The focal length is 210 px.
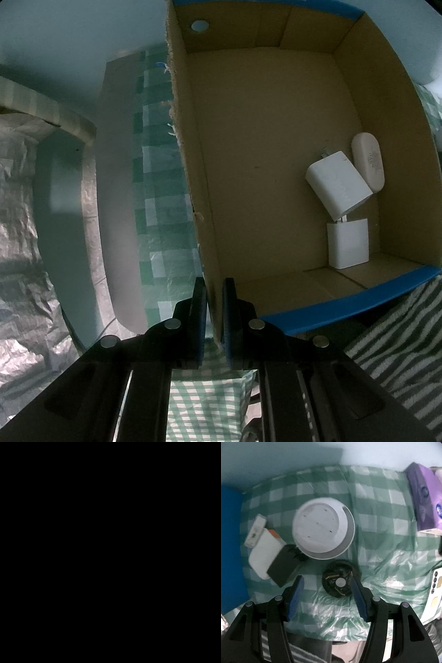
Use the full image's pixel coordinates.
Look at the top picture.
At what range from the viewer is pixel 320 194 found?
0.19 metres

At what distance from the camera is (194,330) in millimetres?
76

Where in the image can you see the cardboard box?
(195, 190)

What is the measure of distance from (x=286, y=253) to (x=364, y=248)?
0.303 ft

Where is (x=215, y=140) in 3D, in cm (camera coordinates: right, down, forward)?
(-0.5, -8.3, 20.7)

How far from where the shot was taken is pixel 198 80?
20.3 centimetres

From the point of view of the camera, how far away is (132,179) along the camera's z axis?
0.716ft

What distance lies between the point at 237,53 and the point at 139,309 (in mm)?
343

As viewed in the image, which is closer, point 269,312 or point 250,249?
point 269,312

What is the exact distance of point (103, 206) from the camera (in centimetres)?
21.9

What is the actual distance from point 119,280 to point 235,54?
313mm

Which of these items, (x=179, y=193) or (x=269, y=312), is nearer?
(x=269, y=312)

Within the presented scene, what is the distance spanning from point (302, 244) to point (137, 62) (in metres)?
0.31

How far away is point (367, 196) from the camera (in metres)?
0.16

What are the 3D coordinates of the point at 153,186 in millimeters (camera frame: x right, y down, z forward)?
(-74, -38, 219)

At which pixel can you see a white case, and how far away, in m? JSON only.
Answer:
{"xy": [368, 162], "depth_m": 0.185}

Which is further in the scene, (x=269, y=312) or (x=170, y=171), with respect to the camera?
(x=170, y=171)

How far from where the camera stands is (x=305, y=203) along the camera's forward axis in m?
0.21

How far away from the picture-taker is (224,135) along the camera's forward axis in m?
0.21
